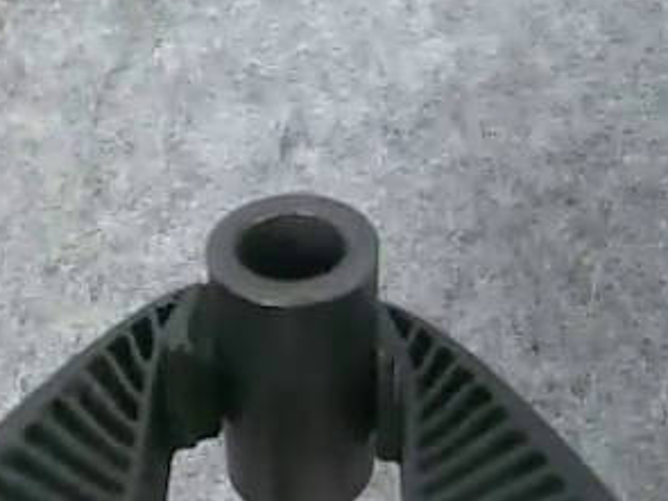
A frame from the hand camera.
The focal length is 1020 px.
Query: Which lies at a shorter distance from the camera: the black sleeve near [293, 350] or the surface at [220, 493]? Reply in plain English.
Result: The black sleeve near [293, 350] is closer.
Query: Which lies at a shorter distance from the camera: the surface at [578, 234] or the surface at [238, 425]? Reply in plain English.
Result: The surface at [238, 425] is closer.
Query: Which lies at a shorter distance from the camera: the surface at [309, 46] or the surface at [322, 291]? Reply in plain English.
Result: The surface at [322, 291] is closer.
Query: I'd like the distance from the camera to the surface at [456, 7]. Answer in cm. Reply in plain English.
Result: Close to 27.5 cm.
